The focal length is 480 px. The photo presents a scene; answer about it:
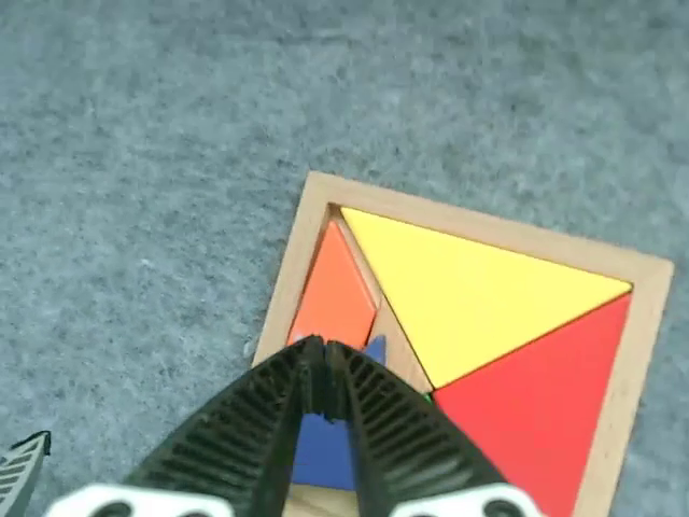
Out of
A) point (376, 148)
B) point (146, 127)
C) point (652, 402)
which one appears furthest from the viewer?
point (146, 127)

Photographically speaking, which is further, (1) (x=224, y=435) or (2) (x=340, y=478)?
(2) (x=340, y=478)

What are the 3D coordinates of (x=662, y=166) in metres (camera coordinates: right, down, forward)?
(0.099, -0.030, 0.158)

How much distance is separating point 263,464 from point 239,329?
10.4 cm

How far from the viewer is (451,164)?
0.567 ft

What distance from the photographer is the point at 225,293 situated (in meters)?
0.186

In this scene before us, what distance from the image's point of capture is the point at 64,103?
8.28 inches

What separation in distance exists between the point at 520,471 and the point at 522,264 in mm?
63

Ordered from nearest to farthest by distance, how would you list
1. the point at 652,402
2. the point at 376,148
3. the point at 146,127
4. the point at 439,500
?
the point at 439,500, the point at 652,402, the point at 376,148, the point at 146,127

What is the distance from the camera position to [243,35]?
0.640ft

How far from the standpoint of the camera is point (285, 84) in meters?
0.189

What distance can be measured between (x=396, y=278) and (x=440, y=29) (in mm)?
93

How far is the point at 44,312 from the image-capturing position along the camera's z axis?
7.93 inches

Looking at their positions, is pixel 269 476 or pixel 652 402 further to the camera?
pixel 652 402

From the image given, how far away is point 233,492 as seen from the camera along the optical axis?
0.250 ft

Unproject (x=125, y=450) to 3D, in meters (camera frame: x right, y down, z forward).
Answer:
(-0.089, 0.074, 0.187)

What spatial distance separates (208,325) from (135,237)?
0.048 meters

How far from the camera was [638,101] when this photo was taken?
0.530 ft

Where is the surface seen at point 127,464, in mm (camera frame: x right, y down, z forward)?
(-88, 79, 186)

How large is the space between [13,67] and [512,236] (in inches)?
9.02

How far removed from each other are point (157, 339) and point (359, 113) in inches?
4.59

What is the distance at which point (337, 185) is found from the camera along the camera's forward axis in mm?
172
